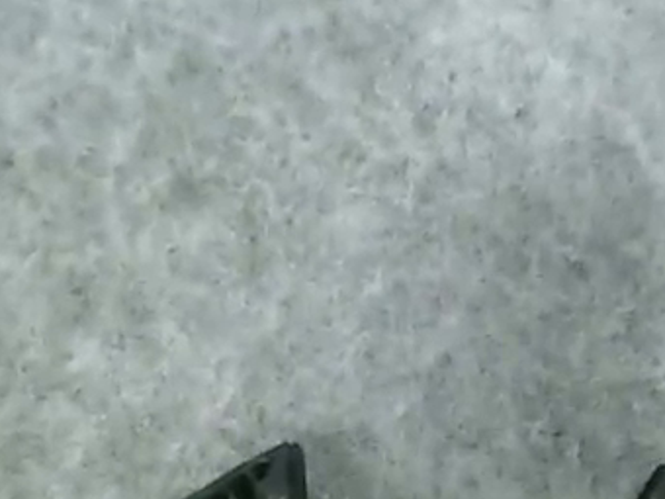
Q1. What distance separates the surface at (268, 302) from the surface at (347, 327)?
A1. approx. 13 millimeters

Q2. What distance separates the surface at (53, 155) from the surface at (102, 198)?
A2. approx. 9 millimeters

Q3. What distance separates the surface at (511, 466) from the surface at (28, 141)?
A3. approx. 90 millimeters

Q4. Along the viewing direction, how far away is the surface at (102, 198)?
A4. approx. 132 millimeters

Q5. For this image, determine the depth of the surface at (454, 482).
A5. approx. 139 millimeters

